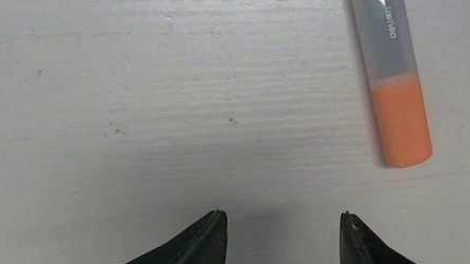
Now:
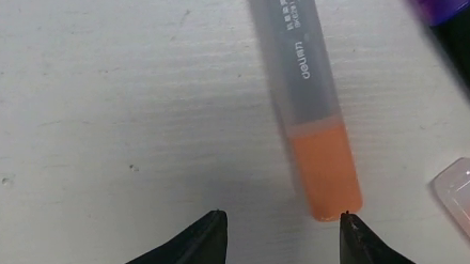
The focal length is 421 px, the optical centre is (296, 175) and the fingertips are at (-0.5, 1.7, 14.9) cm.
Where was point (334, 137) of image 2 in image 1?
[410, 91]
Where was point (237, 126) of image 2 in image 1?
[325, 85]
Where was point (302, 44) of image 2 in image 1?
[391, 9]
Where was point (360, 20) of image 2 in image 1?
out of view
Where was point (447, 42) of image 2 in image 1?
out of view
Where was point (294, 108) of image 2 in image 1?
[378, 65]
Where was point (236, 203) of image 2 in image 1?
[318, 157]
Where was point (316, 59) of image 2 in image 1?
[399, 23]
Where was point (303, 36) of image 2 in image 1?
[392, 3]
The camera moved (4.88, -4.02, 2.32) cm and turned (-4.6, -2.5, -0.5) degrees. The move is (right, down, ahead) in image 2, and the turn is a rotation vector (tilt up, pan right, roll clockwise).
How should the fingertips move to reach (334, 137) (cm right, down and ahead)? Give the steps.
Same point in image 1: (410, 91)
Lens distortion: small
With the camera's turn undone = (410, 91) rotated by (4.6, 2.5, 0.5) degrees = (433, 55)
Disparity in x = 433 - 334 = 99 px
Pixels from centre = 433 - 296 = 137 px
Depth = (focal length · move right - pixels from centre · move ahead) / disparity = (421 · 4.88 - 137 · 2.32) / 99 = (2054.48 - 317.84) / 99 = 1736.64 / 99 = 17.5 cm
Right of the camera = (x - centre x) · depth / focal length = (334 - 296) · 17.5 / 421 = 1.6 cm
Down from the camera = (y - centre y) · depth / focal length = (137 - 175) · 17.5 / 421 = -1.6 cm
Offset = (right, down, depth) - fingertips = (1.6, -1.6, 17.5) - (-0.5, 1.7, 14.9) = (2.1, -3.3, 2.6) cm
Between the fingers? no
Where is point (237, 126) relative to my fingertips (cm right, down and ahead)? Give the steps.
Same point in image 1: (325, 85)
Lens distortion: small
With the camera's turn undone = (325, 85) rotated by (4.6, 2.5, 0.5) degrees = (345, 49)
Disparity in x = 345 - 237 = 108 px
Pixels from centre = 345 - 296 = 49 px
Depth = (focal length · move right - pixels from centre · move ahead) / disparity = (421 · 4.88 - 49 · 2.32) / 108 = (2054.48 - 113.68) / 108 = 1940.8 / 108 = 18.0 cm
Right of the camera = (x - centre x) · depth / focal length = (237 - 296) · 18.0 / 421 = -2.5 cm
Down from the camera = (y - centre y) · depth / focal length = (126 - 175) · 18.0 / 421 = -2.1 cm
Offset = (right, down, depth) - fingertips = (-2.5, -2.1, 18.0) - (-0.5, 1.7, 14.9) = (-2.0, -3.8, 3.1) cm
Between the fingers? no
